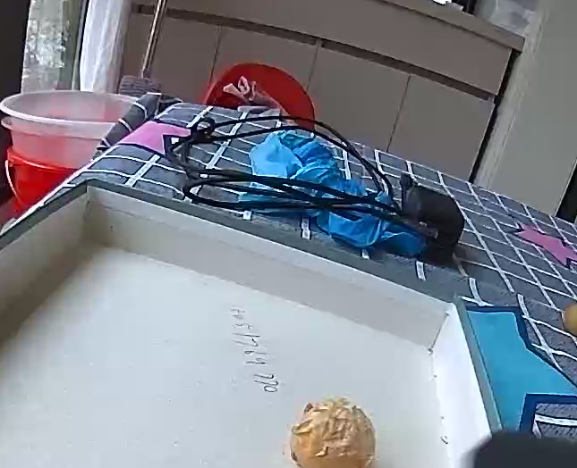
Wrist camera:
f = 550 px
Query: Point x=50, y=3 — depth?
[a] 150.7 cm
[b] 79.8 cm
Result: [a]
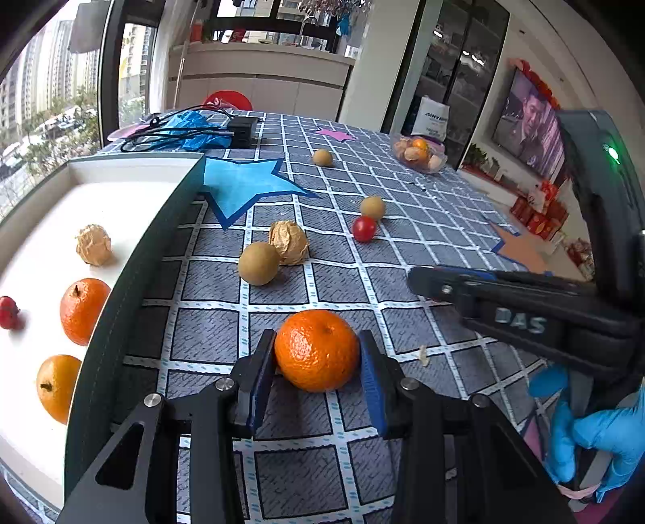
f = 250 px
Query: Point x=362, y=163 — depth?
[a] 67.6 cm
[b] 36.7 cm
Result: [b]
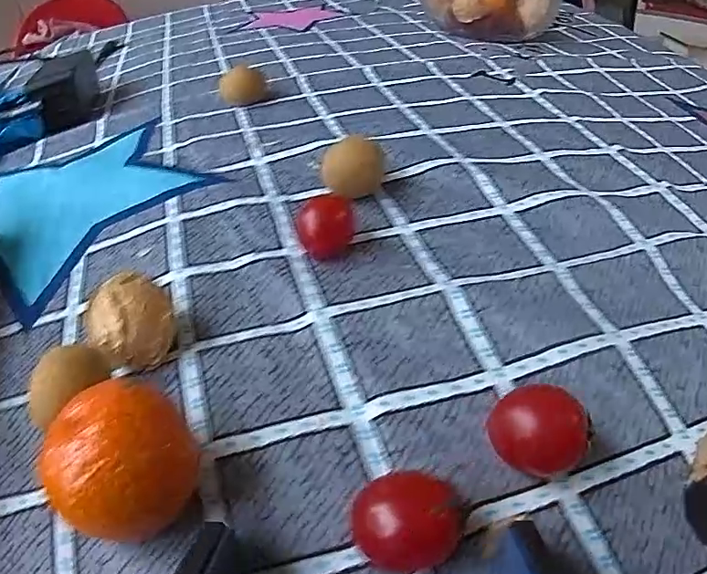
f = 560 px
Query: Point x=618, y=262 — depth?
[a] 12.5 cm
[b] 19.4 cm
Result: [b]
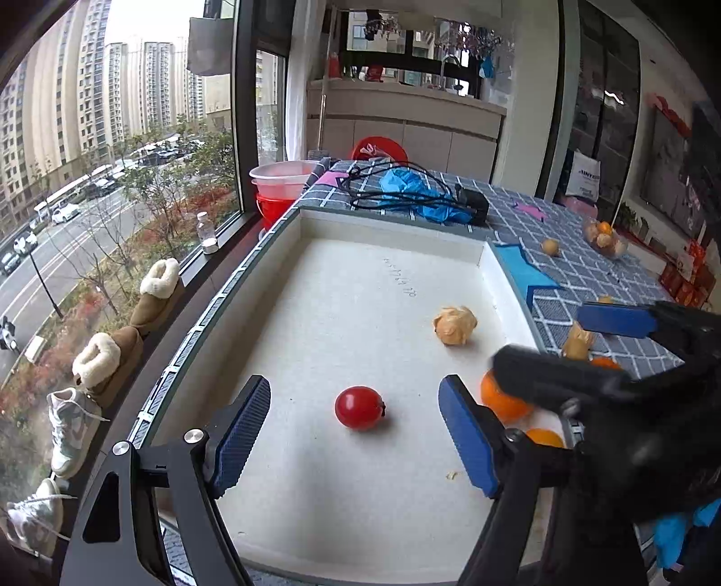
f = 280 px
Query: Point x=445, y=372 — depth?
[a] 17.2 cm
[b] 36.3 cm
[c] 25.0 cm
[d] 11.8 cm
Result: [a]
